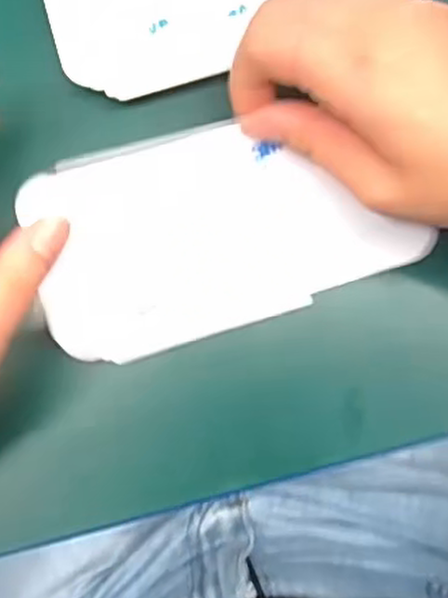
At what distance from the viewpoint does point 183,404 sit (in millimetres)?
316

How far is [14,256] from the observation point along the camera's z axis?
8.80 inches

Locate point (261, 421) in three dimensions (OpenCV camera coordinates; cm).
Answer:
(1.5, 5.1, 31.4)

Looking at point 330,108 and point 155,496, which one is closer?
point 330,108

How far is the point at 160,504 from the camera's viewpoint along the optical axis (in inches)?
12.49

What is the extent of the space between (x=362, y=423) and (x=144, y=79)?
17.0cm

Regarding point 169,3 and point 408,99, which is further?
point 169,3

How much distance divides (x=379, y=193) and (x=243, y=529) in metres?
0.272

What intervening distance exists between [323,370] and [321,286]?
0.036 meters

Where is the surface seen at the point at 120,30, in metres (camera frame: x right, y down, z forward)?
(-0.044, -0.115, 0.296)

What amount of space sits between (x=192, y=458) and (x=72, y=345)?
7.4 centimetres

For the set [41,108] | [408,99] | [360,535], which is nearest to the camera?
[408,99]

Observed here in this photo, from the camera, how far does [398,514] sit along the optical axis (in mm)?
469

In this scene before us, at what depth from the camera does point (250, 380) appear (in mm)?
315

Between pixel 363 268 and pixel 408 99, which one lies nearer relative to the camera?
pixel 408 99

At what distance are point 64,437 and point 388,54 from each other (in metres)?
0.201

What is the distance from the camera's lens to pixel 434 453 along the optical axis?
48.6 cm

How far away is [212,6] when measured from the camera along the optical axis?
0.296 m

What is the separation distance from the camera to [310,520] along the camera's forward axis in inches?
18.06

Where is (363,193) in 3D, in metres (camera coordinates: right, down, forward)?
(0.047, -0.037, 0.252)

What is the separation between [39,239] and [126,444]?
12.1 cm

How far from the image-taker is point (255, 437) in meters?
0.314

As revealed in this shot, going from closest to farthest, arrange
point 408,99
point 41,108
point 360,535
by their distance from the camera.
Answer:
point 408,99, point 41,108, point 360,535
